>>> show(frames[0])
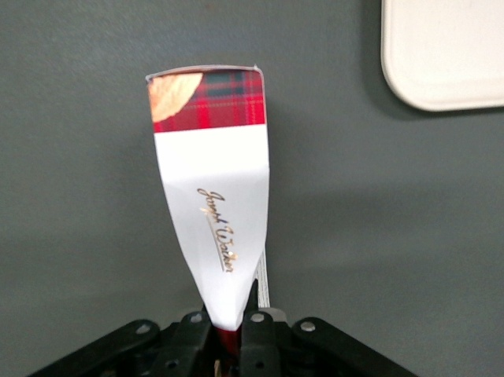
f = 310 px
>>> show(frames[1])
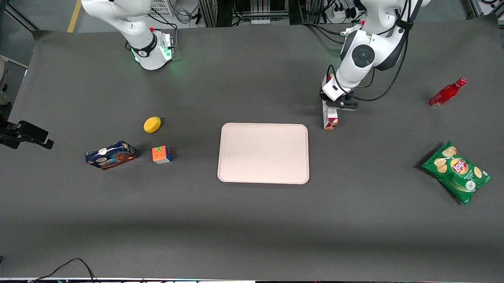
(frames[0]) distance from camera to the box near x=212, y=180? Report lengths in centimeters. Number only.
10.5
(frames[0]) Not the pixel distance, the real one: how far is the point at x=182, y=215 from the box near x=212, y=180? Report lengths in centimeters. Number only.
1.7
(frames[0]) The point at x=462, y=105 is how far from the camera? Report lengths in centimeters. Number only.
18.4
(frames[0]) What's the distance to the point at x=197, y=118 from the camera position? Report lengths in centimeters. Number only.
10.1
